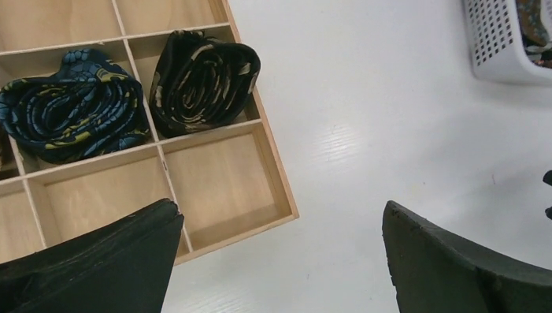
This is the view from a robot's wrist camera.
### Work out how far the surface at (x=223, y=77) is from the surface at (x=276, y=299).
About 25.0 centimetres

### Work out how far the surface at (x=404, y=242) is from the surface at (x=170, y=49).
About 27.4 centimetres

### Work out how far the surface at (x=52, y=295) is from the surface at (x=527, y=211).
About 65.4 centimetres

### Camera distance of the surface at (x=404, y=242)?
About 11.4 centimetres

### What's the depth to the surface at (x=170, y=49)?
About 31.4 centimetres

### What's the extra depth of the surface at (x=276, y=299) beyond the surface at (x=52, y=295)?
About 30.8 centimetres

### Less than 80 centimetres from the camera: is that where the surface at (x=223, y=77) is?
Yep

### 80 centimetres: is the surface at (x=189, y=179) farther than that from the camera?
Nope

